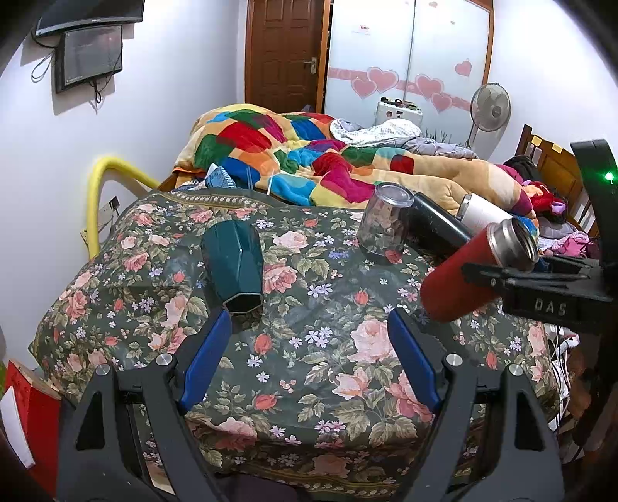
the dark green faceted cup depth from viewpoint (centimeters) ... 23
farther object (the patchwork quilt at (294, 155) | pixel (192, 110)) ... pixel (192, 110)
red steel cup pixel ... (460, 288)
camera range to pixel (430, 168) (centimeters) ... 69
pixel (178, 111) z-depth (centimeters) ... 136
